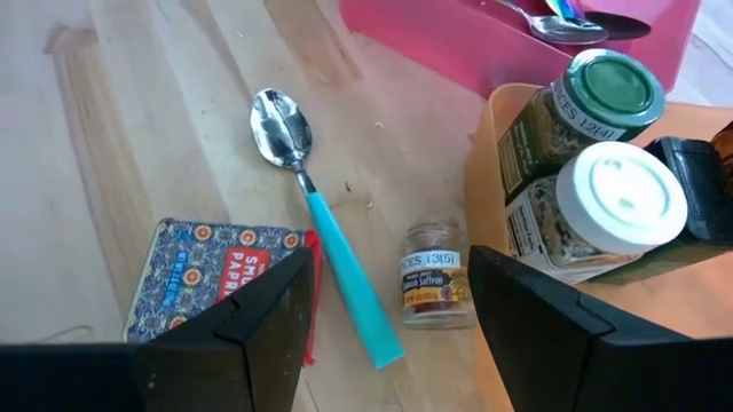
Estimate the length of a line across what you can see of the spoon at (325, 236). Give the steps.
Real span ~ 19.2 cm
Endpoints: (264, 91), (381, 367)
Apparent span = sqrt((381 - 264)**2 + (367 - 91)**2) = 300 px
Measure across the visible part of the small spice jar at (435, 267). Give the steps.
Real span ~ 5.7 cm
Endpoints: (433, 221), (439, 327)
Apparent span = sqrt((439 - 433)**2 + (327 - 221)**2) = 106 px
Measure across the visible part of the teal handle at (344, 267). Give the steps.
Real span ~ 11.1 cm
Endpoints: (308, 194), (391, 362)
Apparent span = sqrt((391 - 308)**2 + (362 - 194)**2) = 187 px
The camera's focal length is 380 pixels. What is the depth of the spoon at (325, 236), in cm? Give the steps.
Depth = focal length * real span / apparent span = 380 * 19.2 / 300 = 24.3 cm
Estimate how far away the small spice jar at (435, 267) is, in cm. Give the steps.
Depth = focal length * real span / apparent span = 380 * 5.7 / 106 = 20.4 cm
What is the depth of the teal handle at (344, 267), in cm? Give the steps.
Depth = focal length * real span / apparent span = 380 * 11.1 / 187 = 22.6 cm
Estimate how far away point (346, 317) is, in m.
0.219
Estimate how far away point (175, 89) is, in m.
0.278
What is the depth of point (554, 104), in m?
0.176
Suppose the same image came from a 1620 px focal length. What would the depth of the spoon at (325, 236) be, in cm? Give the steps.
Depth = focal length * real span / apparent span = 1620 * 19.2 / 300 = 103.7 cm
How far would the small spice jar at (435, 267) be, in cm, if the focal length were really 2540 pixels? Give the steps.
Depth = focal length * real span / apparent span = 2540 * 5.7 / 106 = 136.6 cm
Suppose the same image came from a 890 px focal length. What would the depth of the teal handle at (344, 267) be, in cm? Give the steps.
Depth = focal length * real span / apparent span = 890 * 11.1 / 187 = 52.8 cm
